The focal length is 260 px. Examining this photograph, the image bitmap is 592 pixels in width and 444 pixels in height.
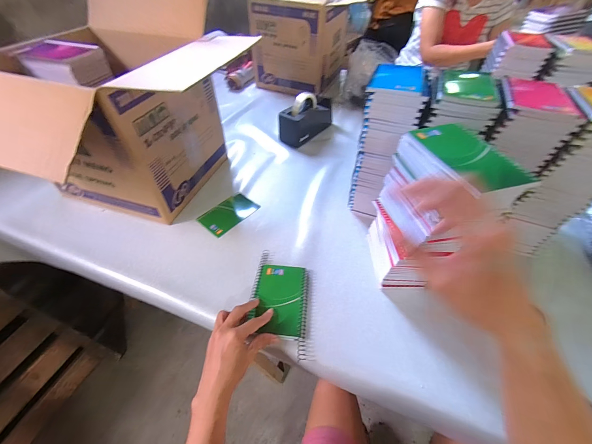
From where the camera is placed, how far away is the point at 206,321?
1.484 feet

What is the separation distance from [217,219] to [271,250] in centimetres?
15.6

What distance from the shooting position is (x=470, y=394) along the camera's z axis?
366 mm

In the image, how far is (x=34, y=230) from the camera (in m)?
0.566

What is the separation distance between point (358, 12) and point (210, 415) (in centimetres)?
186.7

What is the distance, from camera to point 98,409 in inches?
38.23

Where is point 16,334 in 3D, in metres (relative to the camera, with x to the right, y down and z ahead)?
(-0.917, 0.369, 0.849)

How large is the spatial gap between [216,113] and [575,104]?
2.168ft

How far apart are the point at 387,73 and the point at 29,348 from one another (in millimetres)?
1352

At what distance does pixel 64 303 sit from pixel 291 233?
1.114 meters

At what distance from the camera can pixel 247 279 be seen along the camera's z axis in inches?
19.17

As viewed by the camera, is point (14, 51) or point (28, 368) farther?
point (28, 368)

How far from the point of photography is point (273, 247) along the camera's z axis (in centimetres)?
53.4

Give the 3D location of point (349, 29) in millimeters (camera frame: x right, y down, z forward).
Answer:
(313, -1128, 1516)

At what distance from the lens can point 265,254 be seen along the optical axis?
0.523 m

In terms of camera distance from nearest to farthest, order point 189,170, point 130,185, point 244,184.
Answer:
point 130,185 → point 189,170 → point 244,184

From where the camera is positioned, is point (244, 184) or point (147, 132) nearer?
point (147, 132)

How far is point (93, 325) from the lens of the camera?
1131mm

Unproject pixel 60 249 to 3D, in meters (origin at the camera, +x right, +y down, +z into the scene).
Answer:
(-0.486, 0.058, 0.536)

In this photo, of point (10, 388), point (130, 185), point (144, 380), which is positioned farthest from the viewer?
point (144, 380)

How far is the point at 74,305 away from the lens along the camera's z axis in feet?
3.567

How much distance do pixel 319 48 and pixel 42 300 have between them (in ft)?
4.609

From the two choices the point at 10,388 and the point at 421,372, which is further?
the point at 10,388
